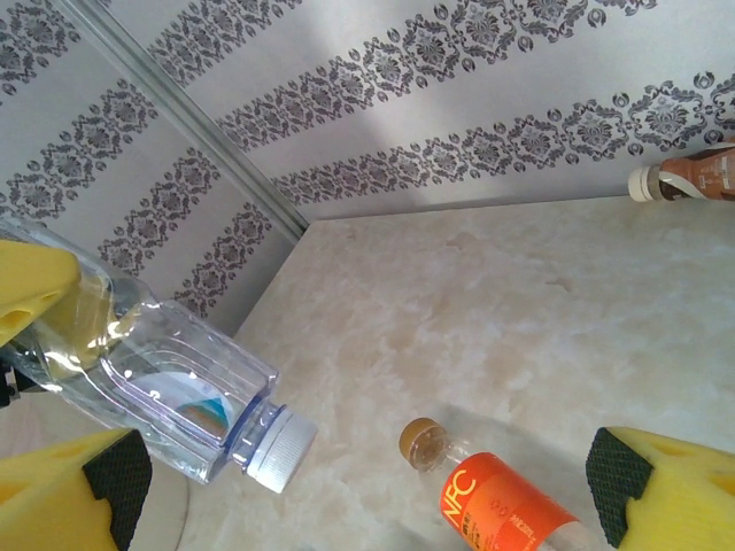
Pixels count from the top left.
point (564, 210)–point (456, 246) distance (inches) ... 5.1
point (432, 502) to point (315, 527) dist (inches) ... 4.9
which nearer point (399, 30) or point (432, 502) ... point (432, 502)
